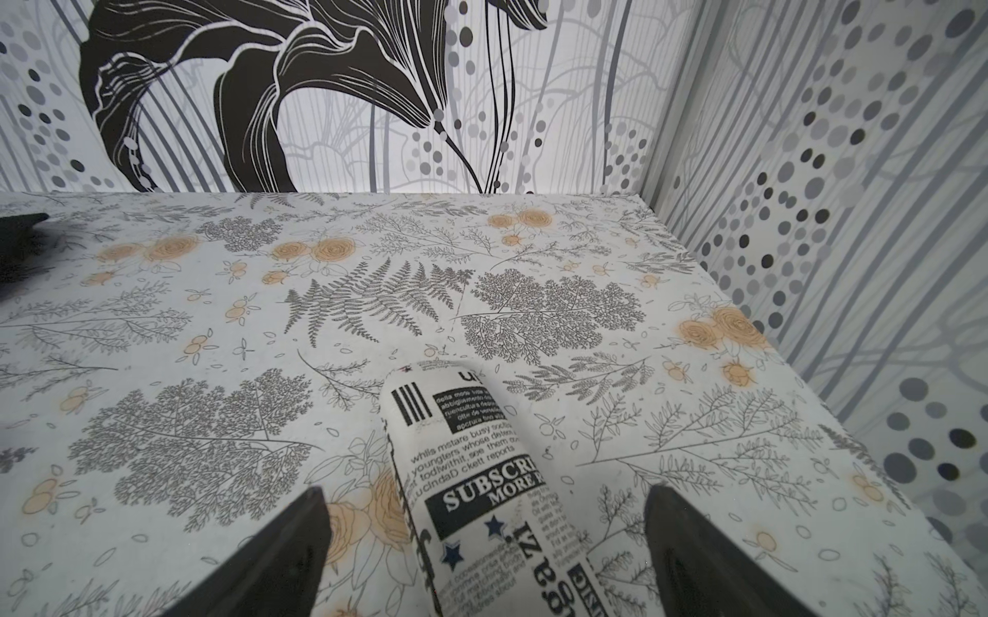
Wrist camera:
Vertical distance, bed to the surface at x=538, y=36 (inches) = 6.0
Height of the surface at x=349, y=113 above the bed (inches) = 2.8
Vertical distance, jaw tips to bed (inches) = 3.5
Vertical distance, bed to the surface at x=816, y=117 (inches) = 4.9
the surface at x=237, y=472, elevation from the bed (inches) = 0.0
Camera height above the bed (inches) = 7.4
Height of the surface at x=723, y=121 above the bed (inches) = 3.8
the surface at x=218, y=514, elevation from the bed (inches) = 0.0
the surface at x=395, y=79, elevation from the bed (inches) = 4.2
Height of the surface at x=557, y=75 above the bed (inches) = 4.7
